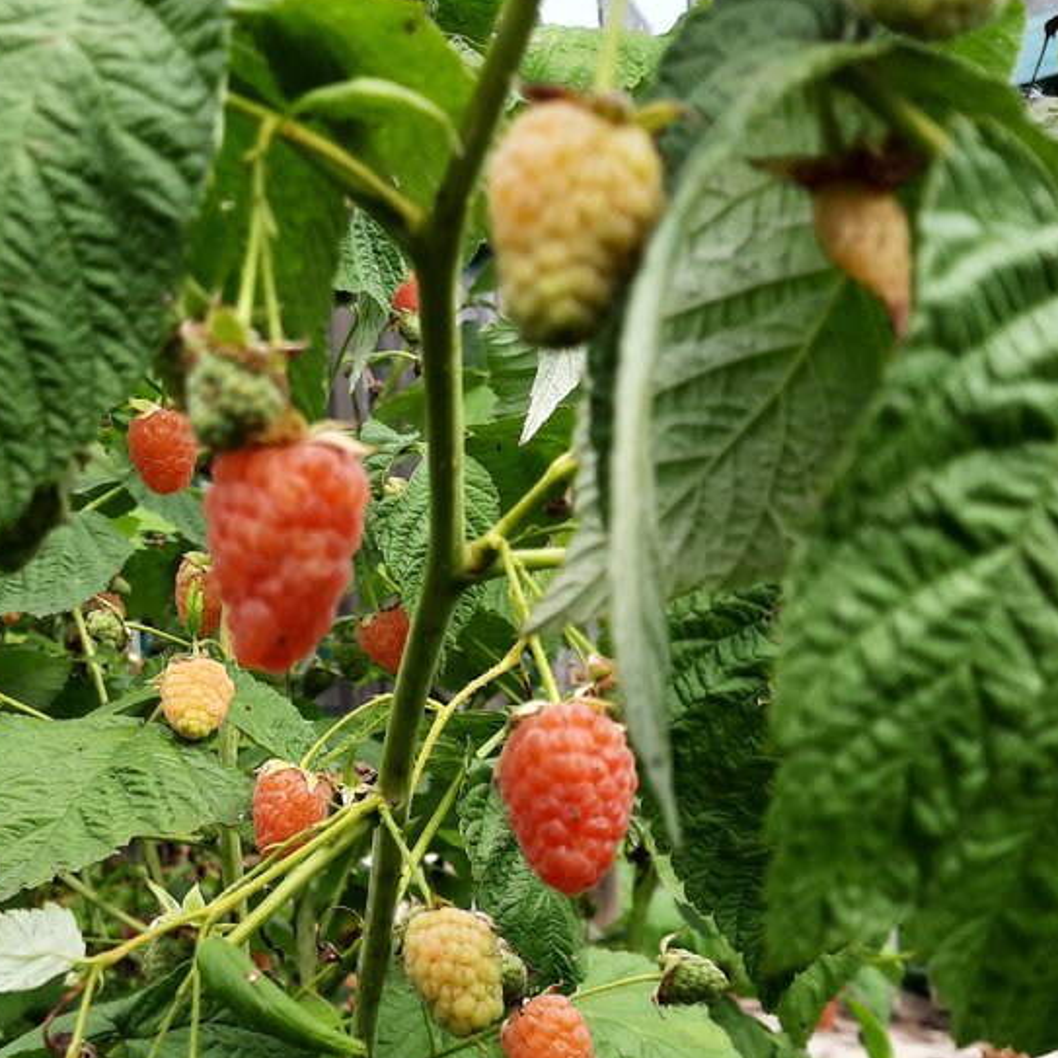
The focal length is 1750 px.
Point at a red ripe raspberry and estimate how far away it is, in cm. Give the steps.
Location: (285, 542)
Edge pixels: (264, 671), (301, 443)
Apparent size = √((301 − 264)² + (671 − 443)²) = 231 px
Real size ≈ 2.6 cm
Depth = focal length × real size / apparent size = 1750 × 2.6 / 231 = 19.7 cm
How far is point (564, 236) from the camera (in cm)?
15.9
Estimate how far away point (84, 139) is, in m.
0.176
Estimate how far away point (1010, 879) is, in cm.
15.7
